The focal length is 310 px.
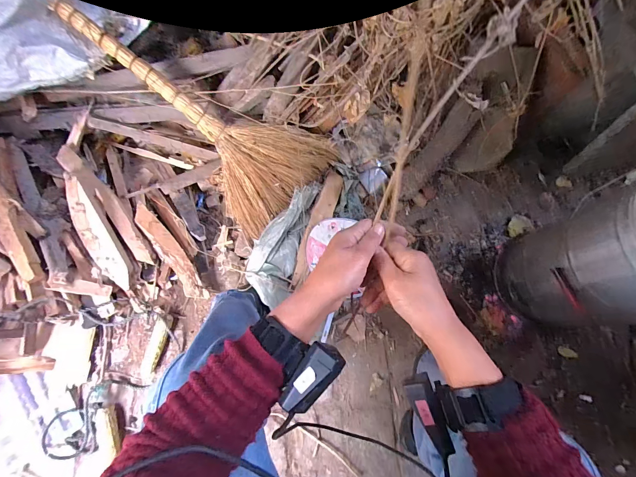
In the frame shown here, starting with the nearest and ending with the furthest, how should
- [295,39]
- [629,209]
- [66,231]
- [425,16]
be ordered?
[629,209], [425,16], [295,39], [66,231]

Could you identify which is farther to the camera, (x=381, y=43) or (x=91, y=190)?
(x=91, y=190)

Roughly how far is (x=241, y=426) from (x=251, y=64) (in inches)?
31.69

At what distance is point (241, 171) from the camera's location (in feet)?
2.68

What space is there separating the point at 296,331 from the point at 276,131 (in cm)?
62.9

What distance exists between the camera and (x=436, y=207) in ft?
3.03

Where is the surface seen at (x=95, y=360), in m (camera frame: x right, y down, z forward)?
(-0.594, 0.322, 0.810)

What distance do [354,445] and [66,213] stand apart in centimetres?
95.0

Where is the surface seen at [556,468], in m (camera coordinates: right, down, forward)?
(0.191, 0.185, 0.261)

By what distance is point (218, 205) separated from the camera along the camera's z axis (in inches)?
36.77

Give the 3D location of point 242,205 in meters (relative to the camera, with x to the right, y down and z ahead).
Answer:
(-0.213, -0.094, 0.852)

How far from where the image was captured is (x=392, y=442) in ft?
2.44

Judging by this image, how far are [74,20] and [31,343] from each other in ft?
2.59

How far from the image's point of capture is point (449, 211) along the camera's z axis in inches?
36.19

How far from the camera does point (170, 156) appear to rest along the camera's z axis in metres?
0.93

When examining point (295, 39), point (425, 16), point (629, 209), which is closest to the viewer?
point (629, 209)

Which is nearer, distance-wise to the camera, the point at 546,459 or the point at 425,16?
the point at 546,459

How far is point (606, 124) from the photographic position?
2.662 ft

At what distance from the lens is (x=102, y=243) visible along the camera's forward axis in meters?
0.79

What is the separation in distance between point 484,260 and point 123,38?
107.8 cm

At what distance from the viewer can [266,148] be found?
2.680ft

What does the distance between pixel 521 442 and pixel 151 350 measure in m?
0.83

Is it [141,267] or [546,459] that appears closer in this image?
[546,459]
